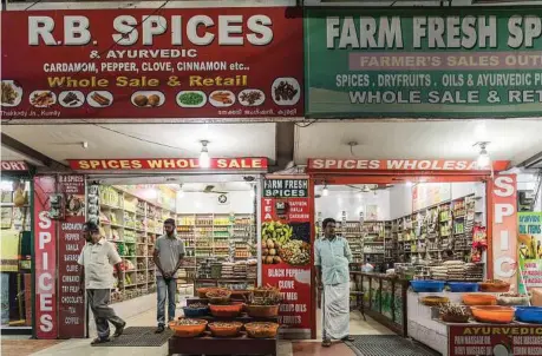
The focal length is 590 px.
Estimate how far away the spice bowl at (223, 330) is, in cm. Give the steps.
Edges: (208, 326), (243, 326)
Real size: about 38.2 cm
Apparent size = 243 - 208 = 35 px
Depth = focal length * real size / apparent size = 590 * 38.2 / 35 = 643.9 cm
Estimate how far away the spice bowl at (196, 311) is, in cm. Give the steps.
Edges: (183, 311), (209, 311)
Real size: about 31.0 cm
Apparent size = 209 - 183 = 26 px
Depth = focal length * real size / apparent size = 590 * 31.0 / 26 = 703.5 cm
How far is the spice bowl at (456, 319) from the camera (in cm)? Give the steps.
Edges: (440, 317), (468, 319)
Real size: about 29.5 cm
Apparent size = sqrt((468 - 440)^2 + (319 - 317)^2) = 28 px
Depth = focal length * real size / apparent size = 590 * 29.5 / 28 = 621.6 cm
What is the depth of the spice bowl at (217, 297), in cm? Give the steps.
Edges: (205, 295), (231, 295)
Real size: about 32.2 cm
Apparent size = 231 - 205 = 26 px
Depth = focal length * real size / apparent size = 590 * 32.2 / 26 = 730.7 cm
